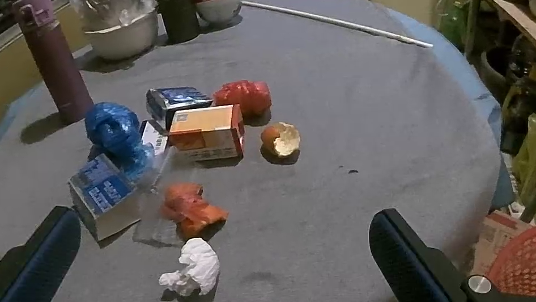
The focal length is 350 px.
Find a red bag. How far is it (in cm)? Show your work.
Pixel: (242, 95)
Endpoints: (213, 99), (271, 99)
Size in pixels = 271 - 213 = 58 px
Physical size ≈ 7.8 cm
Distance from the camera = focal length · physical size / size in pixels = 350 · 7.8 / 58 = 47.1 cm
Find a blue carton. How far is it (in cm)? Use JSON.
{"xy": [103, 196], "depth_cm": 35.8}
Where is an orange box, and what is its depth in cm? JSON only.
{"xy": [208, 140], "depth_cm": 40.2}
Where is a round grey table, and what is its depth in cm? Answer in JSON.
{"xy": [357, 116], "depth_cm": 42.8}
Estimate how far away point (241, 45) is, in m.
0.660
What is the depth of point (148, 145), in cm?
43.8
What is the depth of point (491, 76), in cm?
79.9
